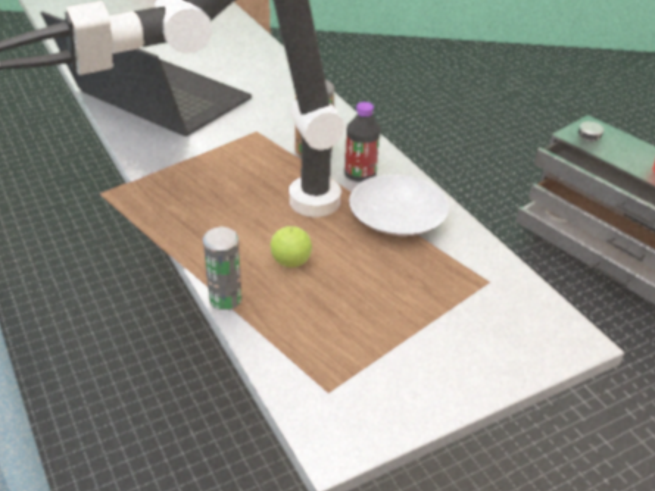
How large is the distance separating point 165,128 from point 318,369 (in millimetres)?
756

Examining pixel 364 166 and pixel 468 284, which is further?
pixel 364 166

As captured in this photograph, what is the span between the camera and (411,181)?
4.804ft

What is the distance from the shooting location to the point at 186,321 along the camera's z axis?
250.5 cm

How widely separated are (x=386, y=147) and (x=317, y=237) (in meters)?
0.35

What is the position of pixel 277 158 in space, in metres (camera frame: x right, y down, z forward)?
(-0.103, -0.180, 1.568)

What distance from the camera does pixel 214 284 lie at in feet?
3.86

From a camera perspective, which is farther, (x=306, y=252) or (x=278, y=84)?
(x=278, y=84)

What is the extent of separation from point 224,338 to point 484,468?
120.0cm

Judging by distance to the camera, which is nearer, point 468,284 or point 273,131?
point 468,284

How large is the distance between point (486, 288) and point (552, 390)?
0.720 ft

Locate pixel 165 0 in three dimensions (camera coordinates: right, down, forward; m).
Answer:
(-0.247, -0.374, 1.172)

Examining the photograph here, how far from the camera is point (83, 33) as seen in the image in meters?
1.08

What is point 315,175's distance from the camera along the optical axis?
1.38 meters

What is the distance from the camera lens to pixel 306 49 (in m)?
1.21

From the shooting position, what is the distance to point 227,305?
1.20 metres

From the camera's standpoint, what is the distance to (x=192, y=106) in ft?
5.57
